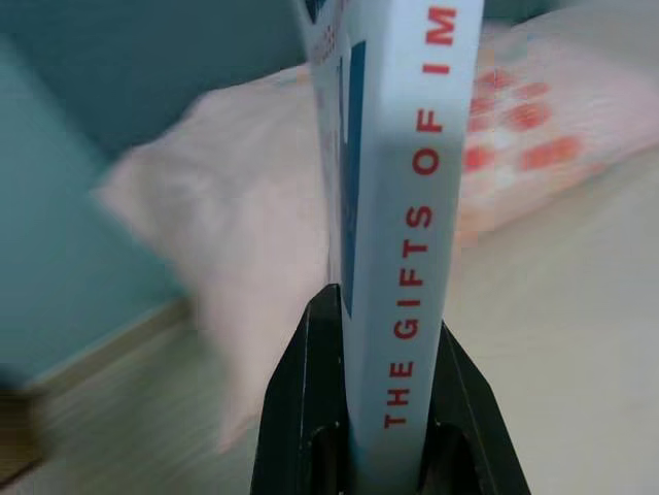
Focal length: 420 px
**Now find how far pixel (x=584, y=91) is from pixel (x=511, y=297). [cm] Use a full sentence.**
A string stretched from pixel (x=511, y=297) to pixel (x=584, y=91) would measure 24.1 cm.

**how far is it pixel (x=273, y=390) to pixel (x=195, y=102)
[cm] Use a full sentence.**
Pixel (x=273, y=390) and pixel (x=195, y=102) sit about 51.3 cm from each other.

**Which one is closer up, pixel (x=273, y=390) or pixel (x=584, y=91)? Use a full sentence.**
Of pixel (x=273, y=390) and pixel (x=584, y=91), the one in front from the camera's view is pixel (x=273, y=390).

